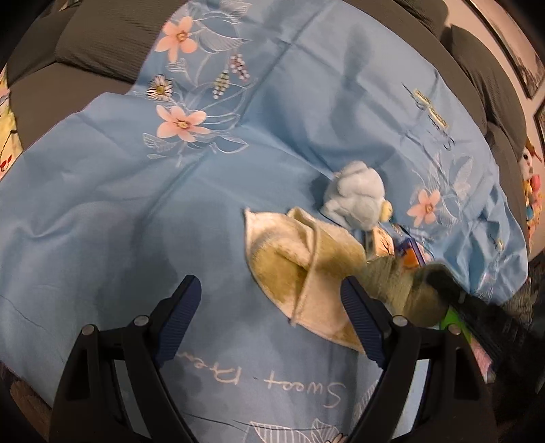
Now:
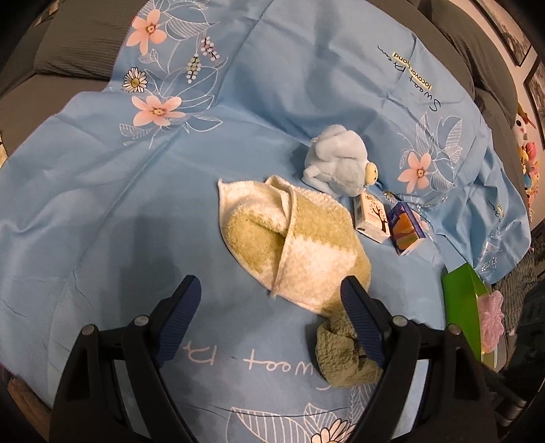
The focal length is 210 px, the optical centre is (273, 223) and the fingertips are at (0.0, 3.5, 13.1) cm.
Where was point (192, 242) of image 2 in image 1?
[218, 268]
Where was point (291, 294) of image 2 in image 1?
[310, 323]
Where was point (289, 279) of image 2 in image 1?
[309, 310]
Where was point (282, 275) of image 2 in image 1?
[303, 306]
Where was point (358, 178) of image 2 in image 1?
[374, 215]
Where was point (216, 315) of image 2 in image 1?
[239, 338]
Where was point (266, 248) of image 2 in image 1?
[289, 279]
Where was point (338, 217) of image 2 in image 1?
[353, 252]
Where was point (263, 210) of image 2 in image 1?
[289, 245]
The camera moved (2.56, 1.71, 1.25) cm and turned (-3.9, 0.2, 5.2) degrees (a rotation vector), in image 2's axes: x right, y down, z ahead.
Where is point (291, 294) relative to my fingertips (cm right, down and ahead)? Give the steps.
In image 1: (310, 323)
Lens distortion: too large to triangulate
Estimated depth: about 17.5 cm
Right of the camera: about 1.6 cm
Down from the camera: about 6.2 cm
From the fingertips = (right, down, depth) - fingertips = (1.6, 6.2, 17.5) - (0.0, 3.5, 13.1) = (1.6, 2.7, 4.4) cm
Between the fingers? no
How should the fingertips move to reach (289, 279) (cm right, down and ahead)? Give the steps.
In image 1: (309, 310)
Lens distortion: too large to triangulate
Estimated depth: about 17.8 cm
Right of the camera: about 1.4 cm
Down from the camera: about 4.9 cm
From the fingertips = (right, down, depth) - fingertips = (1.4, 4.9, 17.8) - (0.0, 3.5, 13.1) = (1.4, 1.4, 4.7) cm
Between the fingers? no
